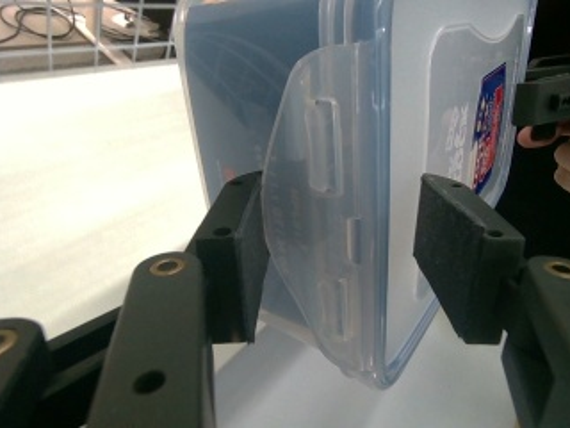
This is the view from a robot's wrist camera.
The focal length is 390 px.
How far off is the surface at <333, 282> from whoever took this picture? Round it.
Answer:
About 0.13 m.
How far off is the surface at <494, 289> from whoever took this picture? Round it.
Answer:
About 0.08 m.
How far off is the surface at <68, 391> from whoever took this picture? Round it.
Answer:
About 0.06 m.
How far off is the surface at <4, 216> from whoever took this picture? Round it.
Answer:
About 0.37 m.
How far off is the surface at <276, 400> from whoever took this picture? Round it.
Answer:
About 0.34 m.
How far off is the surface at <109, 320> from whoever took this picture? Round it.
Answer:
About 0.08 m.
